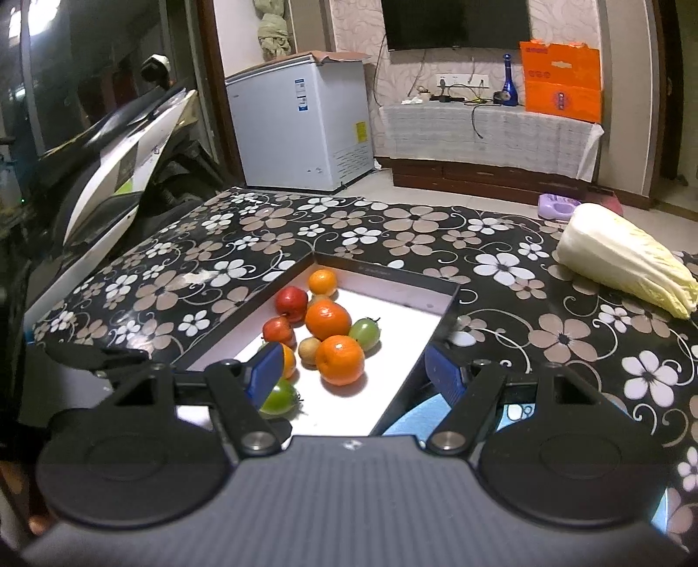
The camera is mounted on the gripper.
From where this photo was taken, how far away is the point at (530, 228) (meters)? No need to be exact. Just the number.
0.44

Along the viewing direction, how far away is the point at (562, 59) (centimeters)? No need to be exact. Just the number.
104

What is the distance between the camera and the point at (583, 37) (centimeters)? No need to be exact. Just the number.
114

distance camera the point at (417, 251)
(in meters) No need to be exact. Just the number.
0.42

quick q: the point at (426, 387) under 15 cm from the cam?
No.

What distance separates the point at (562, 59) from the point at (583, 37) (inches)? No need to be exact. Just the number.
21

